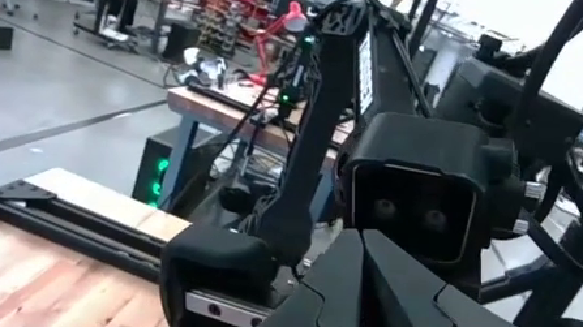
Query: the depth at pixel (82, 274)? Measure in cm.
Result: about 55.3 centimeters
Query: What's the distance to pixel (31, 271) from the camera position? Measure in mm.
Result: about 527 millimeters
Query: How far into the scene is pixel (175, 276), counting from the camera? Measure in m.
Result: about 0.184 meters
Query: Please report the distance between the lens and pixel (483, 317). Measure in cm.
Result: about 6.1 centimeters
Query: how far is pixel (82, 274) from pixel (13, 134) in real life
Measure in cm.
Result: about 245.5 centimeters
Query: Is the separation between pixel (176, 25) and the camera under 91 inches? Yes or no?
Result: no
